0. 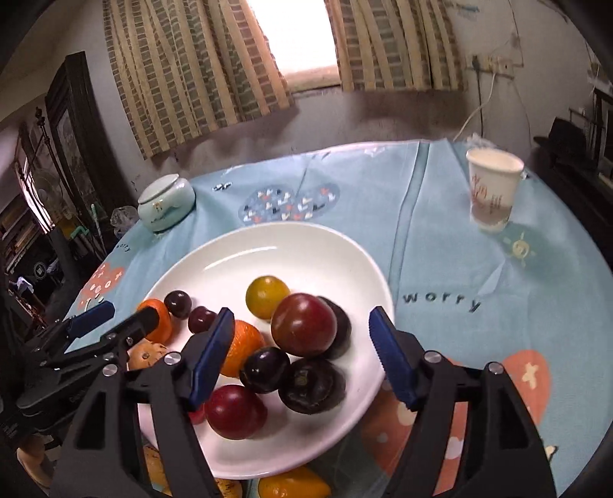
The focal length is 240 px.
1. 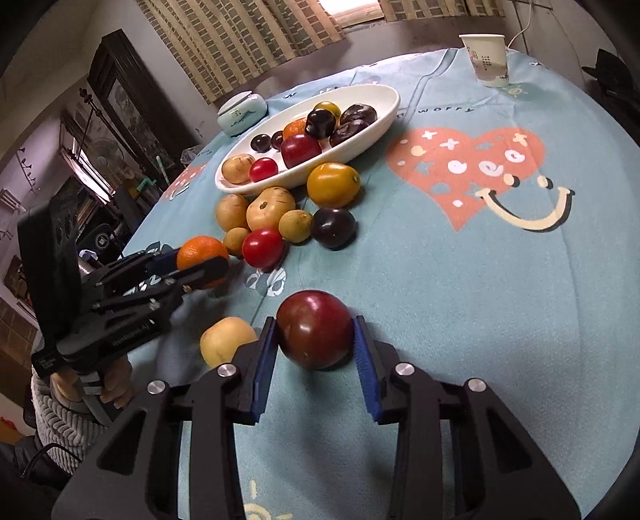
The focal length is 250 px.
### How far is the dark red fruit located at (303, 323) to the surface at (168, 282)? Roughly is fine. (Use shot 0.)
8 inches.

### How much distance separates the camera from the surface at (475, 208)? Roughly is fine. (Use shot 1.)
5 inches.

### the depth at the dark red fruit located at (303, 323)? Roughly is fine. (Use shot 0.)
5 inches.

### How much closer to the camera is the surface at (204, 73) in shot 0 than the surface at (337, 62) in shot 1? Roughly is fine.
7 inches.

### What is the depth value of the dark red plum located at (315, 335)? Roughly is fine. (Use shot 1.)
4 inches.

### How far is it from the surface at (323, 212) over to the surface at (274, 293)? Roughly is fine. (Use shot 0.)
7 inches.

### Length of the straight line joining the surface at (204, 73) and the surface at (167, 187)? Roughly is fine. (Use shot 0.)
26 inches.

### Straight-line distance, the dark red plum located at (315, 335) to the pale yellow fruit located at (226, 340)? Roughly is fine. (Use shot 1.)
2 inches.

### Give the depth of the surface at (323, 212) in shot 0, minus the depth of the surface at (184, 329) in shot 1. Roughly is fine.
5 inches.

